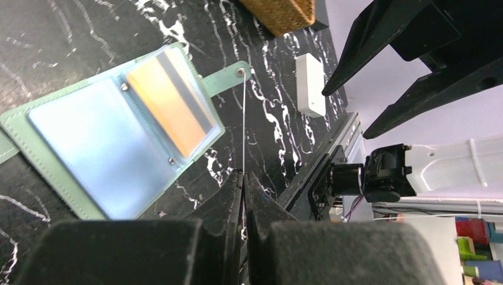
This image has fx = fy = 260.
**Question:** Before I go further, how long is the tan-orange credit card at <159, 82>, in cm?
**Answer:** 8.5 centimeters.

